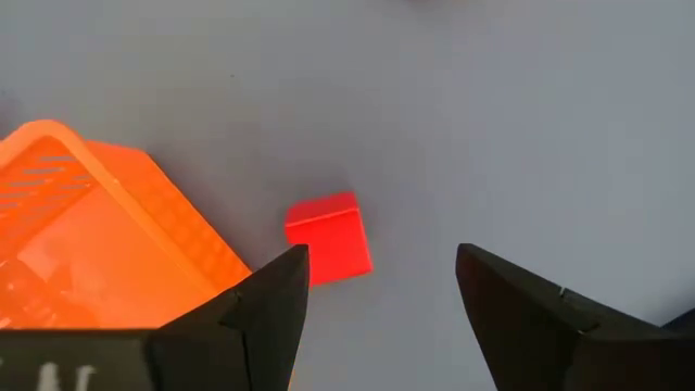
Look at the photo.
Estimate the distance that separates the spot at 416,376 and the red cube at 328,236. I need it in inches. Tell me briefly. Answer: Around 4.3 inches.
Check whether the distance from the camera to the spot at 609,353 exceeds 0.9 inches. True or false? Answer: true
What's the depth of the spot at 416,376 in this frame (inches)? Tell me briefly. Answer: Depth: 7.6 inches.
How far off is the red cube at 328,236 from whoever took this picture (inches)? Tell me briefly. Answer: Maybe 5.4 inches.
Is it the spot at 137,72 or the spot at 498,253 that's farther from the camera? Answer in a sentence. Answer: The spot at 498,253 is further.
